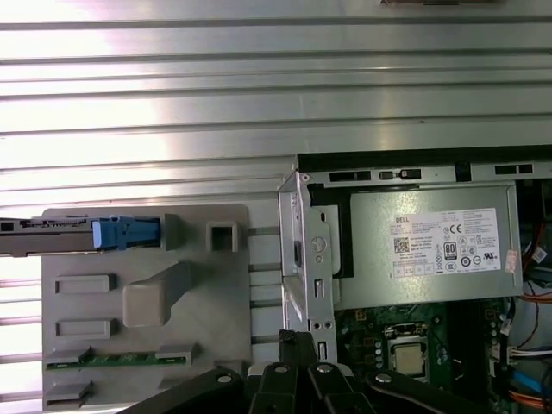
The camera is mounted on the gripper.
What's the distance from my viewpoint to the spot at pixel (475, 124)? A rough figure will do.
40 centimetres

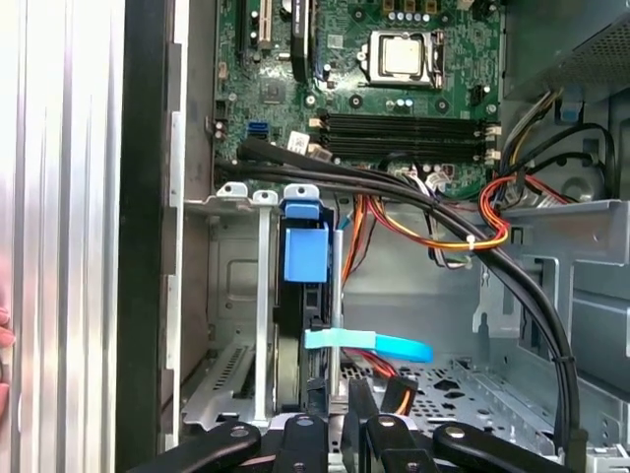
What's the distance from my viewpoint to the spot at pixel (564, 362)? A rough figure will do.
22 centimetres

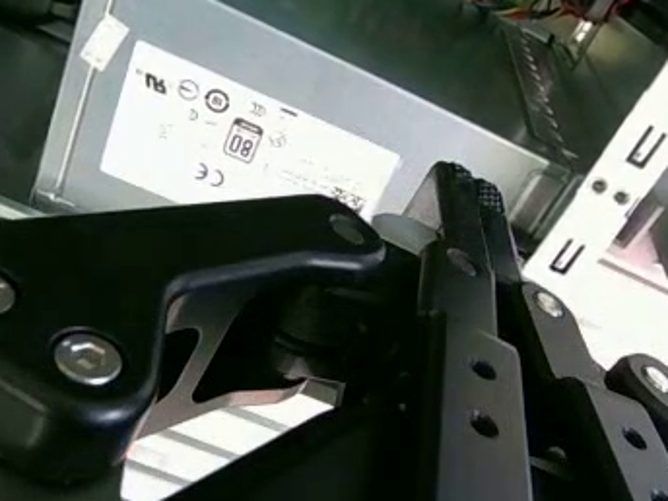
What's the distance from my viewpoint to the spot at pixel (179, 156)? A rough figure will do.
22 centimetres

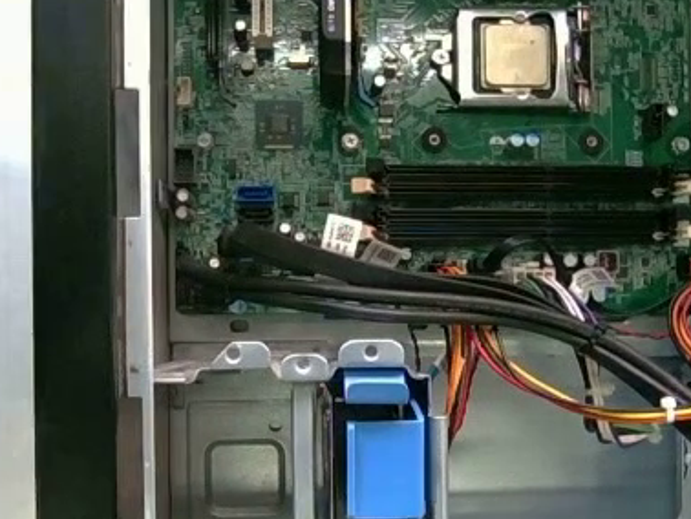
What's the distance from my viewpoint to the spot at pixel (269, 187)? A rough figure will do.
33 centimetres

